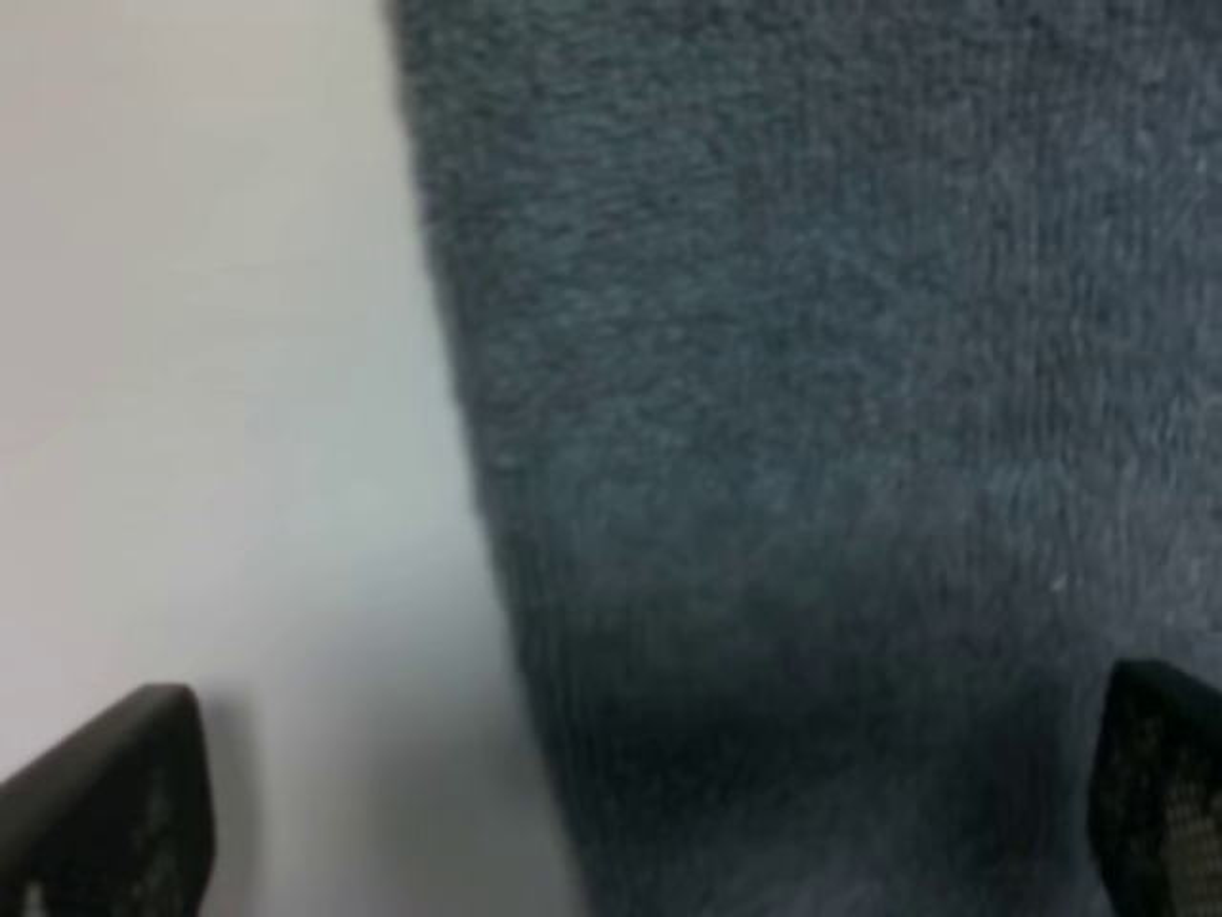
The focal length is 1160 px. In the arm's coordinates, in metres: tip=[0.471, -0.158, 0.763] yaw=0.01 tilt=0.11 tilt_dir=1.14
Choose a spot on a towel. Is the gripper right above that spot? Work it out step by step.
Towel: pixel (821, 440)
Spot straight below the gripper: (628, 689)
Offset right in the picture ≈ 0.020 m
Offset up in the picture ≈ 0.030 m
Picture right, in the arm's axes = (cos(yaw), sin(yaw)) = (cos(0.01), sin(0.01)) = (1.000, 0.010)
Picture up, in the arm's axes = (-sin(yaw), cos(yaw)) = (-0.010, 1.000)
Move = offset right × picture right + offset up × picture up = 0.020 × (1.000, 0.010) + 0.030 × (-0.010, 1.000) = (0.020, 0.030) m
New position = tip + move = (0.471, -0.158) + (0.020, 0.030) = (0.491, -0.128) m
Distance to move = √(0.020² + 0.030²) = 0.036 m
Lined up (within 0.02 m)? 0.036 ≥ 0.02, so no
